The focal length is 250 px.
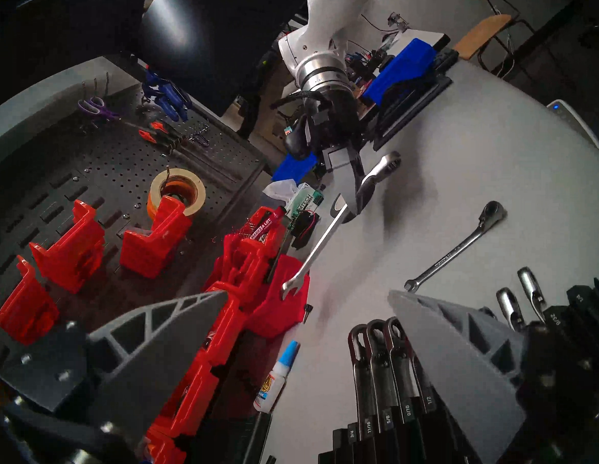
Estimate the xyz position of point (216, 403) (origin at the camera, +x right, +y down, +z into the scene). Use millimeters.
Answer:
(-180, 373, 503)

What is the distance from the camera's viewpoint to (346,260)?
409 mm

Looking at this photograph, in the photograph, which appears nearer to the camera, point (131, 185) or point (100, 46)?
point (131, 185)

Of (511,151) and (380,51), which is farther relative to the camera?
(380,51)

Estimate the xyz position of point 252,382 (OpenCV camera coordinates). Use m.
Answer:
(-0.081, 0.260, 0.411)

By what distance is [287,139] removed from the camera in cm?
36.5

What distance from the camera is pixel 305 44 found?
0.35 m

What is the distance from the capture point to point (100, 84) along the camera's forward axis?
2.437 feet

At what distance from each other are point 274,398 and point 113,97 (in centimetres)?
90.2

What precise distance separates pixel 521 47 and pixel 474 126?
241.6 centimetres

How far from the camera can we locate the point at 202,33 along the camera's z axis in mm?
586

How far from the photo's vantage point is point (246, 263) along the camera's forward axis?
0.45m

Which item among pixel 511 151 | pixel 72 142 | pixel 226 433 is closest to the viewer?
pixel 511 151

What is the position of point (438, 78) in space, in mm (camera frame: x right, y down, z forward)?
(302, -332, 478)

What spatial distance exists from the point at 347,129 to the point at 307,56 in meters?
0.16

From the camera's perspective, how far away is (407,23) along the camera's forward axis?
158.1cm

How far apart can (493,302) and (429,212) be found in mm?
152

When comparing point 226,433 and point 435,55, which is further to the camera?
point 435,55

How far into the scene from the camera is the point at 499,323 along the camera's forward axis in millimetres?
62

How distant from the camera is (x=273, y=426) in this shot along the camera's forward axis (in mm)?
302

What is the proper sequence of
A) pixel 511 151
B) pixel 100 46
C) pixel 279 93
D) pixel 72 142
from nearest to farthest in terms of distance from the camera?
pixel 511 151
pixel 72 142
pixel 100 46
pixel 279 93

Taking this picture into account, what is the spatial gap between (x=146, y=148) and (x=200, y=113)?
0.27 m

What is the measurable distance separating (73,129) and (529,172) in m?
0.90
